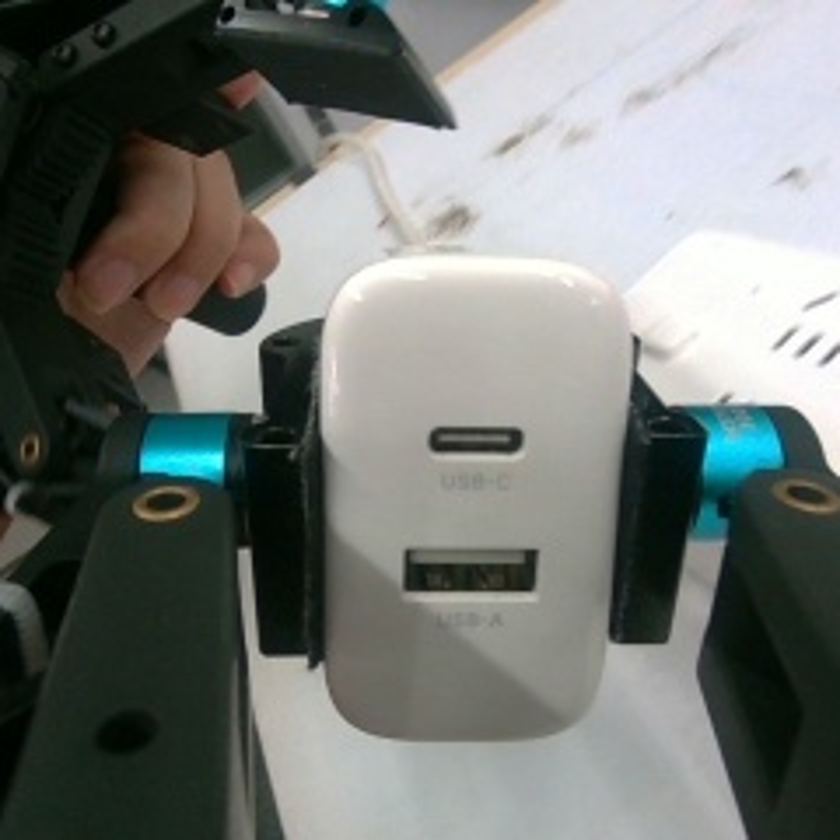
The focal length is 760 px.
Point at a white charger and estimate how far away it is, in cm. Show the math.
Position in the image: (474, 491)
Opposite edges: (476, 257), (476, 740)
Size in pixels = 740 - 257 = 483 px
True size ~ 5.9 cm
Distance = focal length * true size / size in pixels = 760 * 5.9 / 483 = 9.3 cm
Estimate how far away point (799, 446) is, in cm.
8.8
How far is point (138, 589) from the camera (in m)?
0.063
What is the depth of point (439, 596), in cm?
9.1
